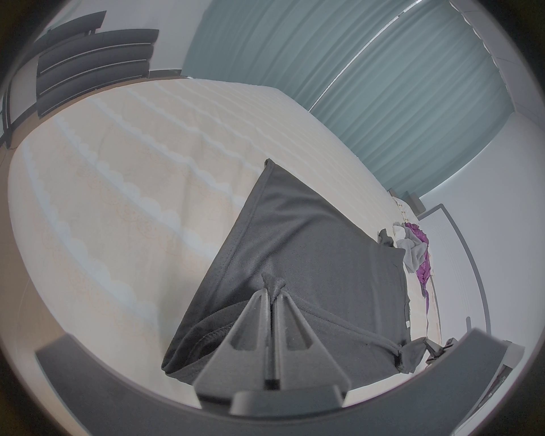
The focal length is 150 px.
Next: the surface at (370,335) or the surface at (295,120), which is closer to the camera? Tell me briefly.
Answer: It's the surface at (370,335).
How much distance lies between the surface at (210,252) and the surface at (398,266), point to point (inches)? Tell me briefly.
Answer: It comes to 23.7 in.
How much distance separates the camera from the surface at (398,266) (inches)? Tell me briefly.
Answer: I'd estimate 16.4 in.
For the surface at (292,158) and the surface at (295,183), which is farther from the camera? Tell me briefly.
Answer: the surface at (292,158)
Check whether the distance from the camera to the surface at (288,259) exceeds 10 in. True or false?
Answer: False
